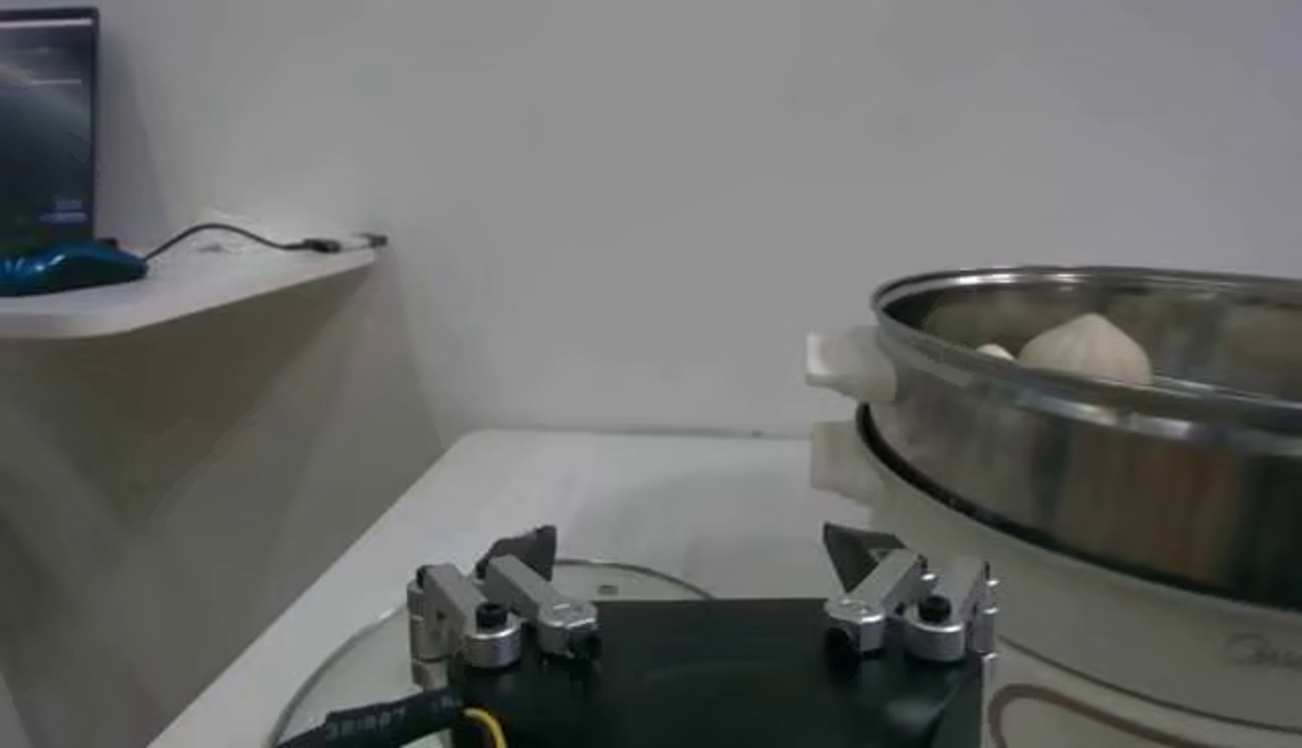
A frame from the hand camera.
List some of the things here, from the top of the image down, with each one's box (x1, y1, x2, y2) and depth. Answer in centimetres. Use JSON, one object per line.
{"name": "black laptop", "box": [0, 8, 100, 254], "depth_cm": 69.6}
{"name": "blue computer mouse", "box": [0, 242, 146, 297], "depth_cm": 46.7}
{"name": "white wall shelf", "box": [0, 246, 376, 339], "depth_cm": 52.4}
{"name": "stainless steel steamer basket", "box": [869, 266, 1302, 610], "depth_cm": 22.8}
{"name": "white electric steamer pot", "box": [808, 268, 1302, 748], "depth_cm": 24.3}

